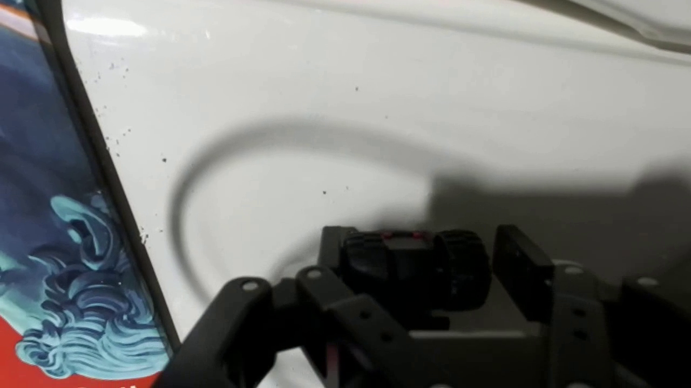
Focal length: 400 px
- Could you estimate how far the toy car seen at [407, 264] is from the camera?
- 14.3 centimeters
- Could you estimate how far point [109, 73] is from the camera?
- 14.9 centimeters
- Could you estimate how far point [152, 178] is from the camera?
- 16.6 centimeters
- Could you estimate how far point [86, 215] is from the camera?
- 16.6 centimeters
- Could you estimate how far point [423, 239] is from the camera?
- 15.6 centimeters
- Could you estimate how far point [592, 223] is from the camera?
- 17.9 centimeters
